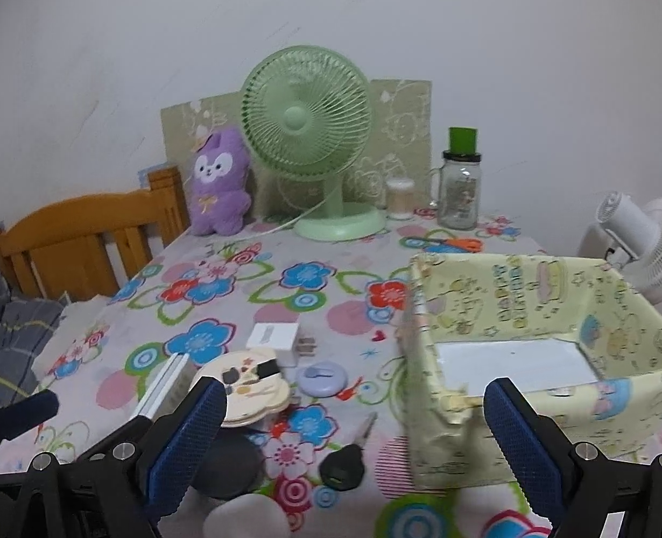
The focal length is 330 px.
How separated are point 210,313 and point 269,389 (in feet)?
0.645

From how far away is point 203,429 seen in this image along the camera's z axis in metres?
0.090

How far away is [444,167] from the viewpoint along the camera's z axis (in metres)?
0.551

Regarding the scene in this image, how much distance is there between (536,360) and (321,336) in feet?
0.711

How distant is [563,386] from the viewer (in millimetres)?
225

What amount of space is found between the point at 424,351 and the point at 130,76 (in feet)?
2.808

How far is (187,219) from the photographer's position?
2.414ft

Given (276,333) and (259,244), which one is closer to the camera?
(276,333)

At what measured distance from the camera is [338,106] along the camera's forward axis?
42.9 cm

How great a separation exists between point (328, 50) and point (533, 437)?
0.487 metres

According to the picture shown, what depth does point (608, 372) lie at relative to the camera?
20.4cm

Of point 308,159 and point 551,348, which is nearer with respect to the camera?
point 551,348

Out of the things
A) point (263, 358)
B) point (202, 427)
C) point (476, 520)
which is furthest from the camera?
point (263, 358)

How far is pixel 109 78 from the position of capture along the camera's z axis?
588 millimetres

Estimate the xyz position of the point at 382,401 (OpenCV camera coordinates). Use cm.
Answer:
(4.1, 10.8, 25.3)

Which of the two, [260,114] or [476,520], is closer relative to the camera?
[476,520]

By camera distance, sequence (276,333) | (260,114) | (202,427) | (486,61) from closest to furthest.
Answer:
1. (202,427)
2. (276,333)
3. (260,114)
4. (486,61)

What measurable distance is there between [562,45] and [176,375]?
3.010 feet

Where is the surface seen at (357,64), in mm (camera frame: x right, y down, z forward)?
(45, -417, 582)

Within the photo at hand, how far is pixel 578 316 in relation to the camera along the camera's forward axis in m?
0.255

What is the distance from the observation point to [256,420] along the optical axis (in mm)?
220

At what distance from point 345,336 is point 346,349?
0.020 meters

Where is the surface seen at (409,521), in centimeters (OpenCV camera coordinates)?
(4.6, 15.6, 15.7)
